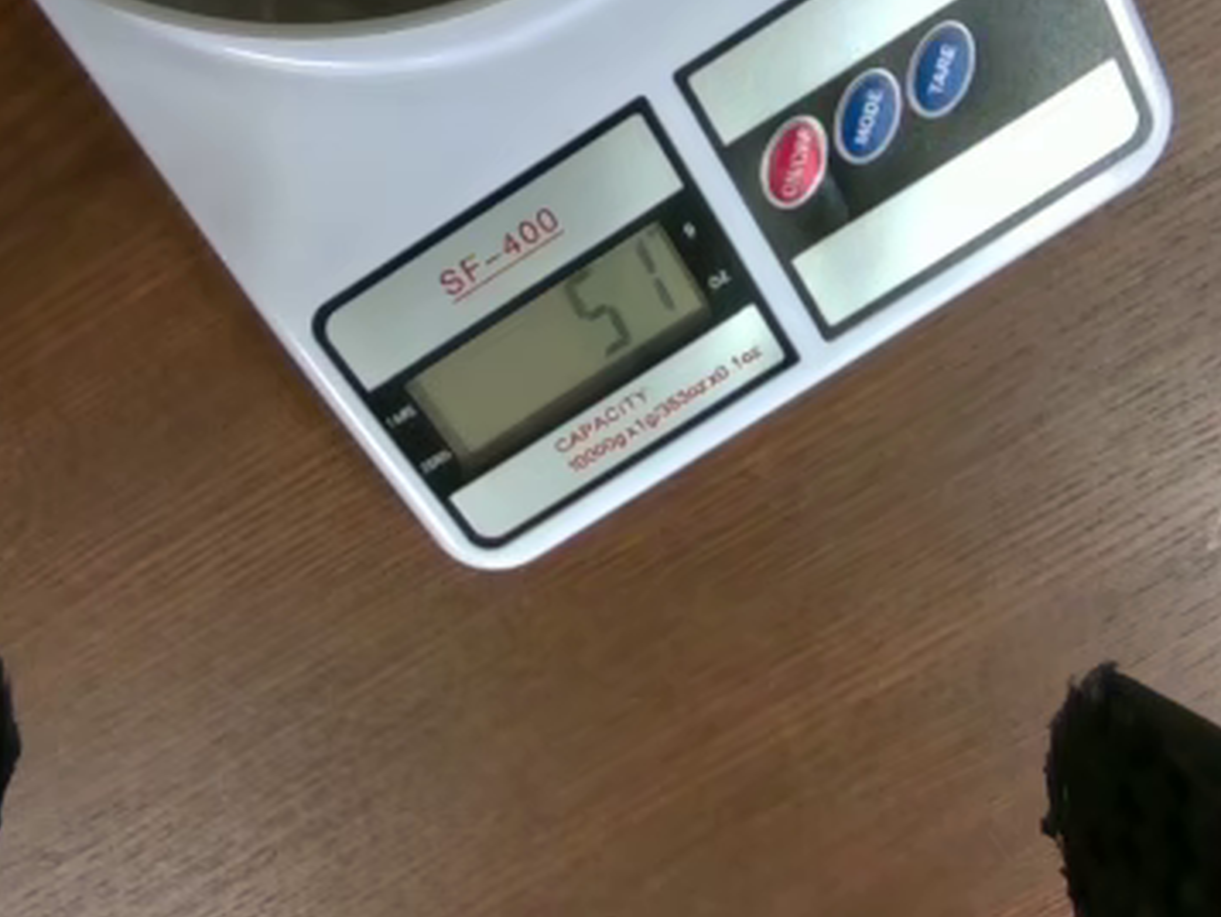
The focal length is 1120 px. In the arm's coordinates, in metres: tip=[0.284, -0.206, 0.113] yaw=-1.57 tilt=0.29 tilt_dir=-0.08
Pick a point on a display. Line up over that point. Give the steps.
Display: pixel (586, 330)
Going straight down, the gripper lands at: (535, 421)
Offset right in the picture ~ 0.009 m
Offset up in the picture ~ 0.017 m
Picture right, in the arm's axes = (cos(yaw), sin(yaw)) = (cos(-1.57), sin(-1.57)) = (0.001, -1.000)
Picture up, in the arm's axes = (-sin(yaw), cos(yaw)) = (1.000, 0.001)
Move = offset right * picture right + offset up * picture up = 0.009 * (0.001, -1.000) + 0.017 * (1.000, 0.001) = (0.017, -0.009) m
New position = tip + move = (0.284, -0.206) + (0.017, -0.009) = (0.301, -0.215) m
Length of the move = sqrt(0.017**2 + (-0.009)**2) = 0.019 m
Lined up to begin with (within 0.02 m)? 0.019 < 0.02, so yes
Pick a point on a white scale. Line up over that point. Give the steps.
White scale: pixel (586, 196)
Going straight down, the gripper lands at: (535, 421)
Offset right in the picture ~ 0.008 m
Offset up in the picture ~ 0.040 m
Picture right, in the arm's axes = (cos(yaw), sin(yaw)) = (cos(-1.57), sin(-1.57)) = (0.001, -1.000)
Picture up, in the arm's axes = (-sin(yaw), cos(yaw)) = (1.000, 0.001)
Move = offset right * picture right + offset up * picture up = 0.008 * (0.001, -1.000) + 0.040 * (1.000, 0.001) = (0.040, -0.008) m
New position = tip + move = (0.284, -0.206) + (0.040, -0.008) = (0.324, -0.214) m
Length of the move = sqrt(0.040**2 + (-0.008)**2) = 0.041 m
Lined up to begin with (within 0.02 m)? 0.041 >= 0.02, so no
